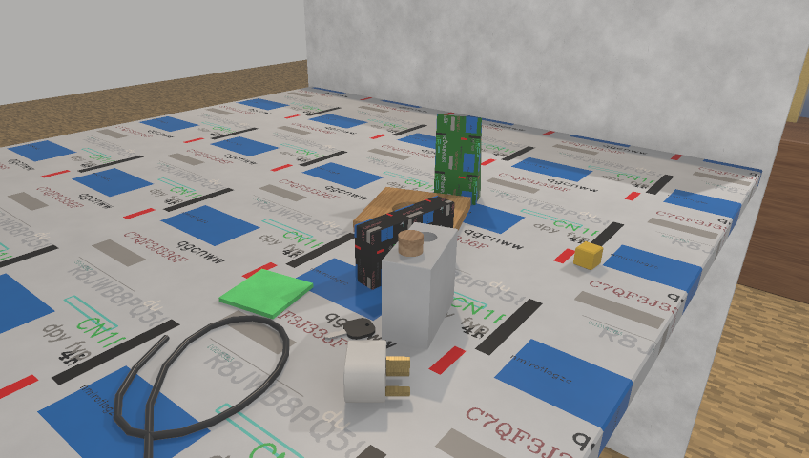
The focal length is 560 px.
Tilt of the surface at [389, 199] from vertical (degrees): 90°
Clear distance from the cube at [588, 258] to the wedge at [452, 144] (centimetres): 17.8 centimeters
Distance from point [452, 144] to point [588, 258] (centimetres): 23.4 centimeters
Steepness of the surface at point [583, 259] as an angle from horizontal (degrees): 90°
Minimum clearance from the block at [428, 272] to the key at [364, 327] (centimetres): 0.9 centimeters
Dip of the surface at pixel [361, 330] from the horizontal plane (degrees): 3°
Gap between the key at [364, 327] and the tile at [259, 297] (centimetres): 5.6 centimeters
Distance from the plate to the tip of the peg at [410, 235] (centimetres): 1.4 centimeters
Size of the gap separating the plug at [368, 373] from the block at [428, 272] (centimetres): 3.6 centimeters
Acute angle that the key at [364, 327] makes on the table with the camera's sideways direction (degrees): 26°
